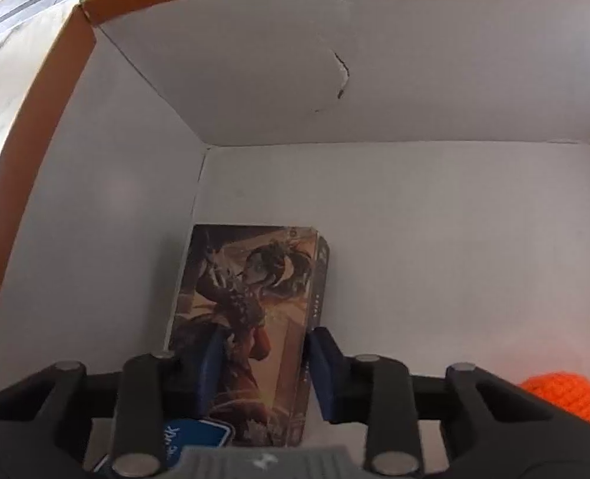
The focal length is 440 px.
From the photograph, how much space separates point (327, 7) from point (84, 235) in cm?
11.7

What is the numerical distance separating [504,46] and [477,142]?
60 millimetres

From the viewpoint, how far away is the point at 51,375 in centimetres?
7.7

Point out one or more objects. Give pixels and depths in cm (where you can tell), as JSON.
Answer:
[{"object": "orange knitted toy", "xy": [563, 395]}, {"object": "photo card box", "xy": [250, 313], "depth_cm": 13.7}]

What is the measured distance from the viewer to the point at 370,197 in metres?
0.19

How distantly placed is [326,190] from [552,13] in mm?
124

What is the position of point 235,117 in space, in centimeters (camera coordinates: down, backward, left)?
(-5.6, -19.5, 2.7)

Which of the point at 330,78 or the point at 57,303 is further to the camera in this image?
the point at 330,78

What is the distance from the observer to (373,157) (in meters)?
0.20

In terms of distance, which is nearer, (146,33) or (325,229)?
(146,33)

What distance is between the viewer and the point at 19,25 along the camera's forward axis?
40.3cm

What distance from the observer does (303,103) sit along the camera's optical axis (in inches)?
7.09

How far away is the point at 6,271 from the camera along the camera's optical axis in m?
0.12

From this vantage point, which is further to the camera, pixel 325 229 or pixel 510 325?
pixel 325 229

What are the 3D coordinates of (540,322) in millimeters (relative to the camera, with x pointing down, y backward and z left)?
(33, -154, -98)

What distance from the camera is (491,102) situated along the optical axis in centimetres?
16.0

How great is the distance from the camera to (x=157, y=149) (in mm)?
185

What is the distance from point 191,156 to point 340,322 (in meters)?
0.11
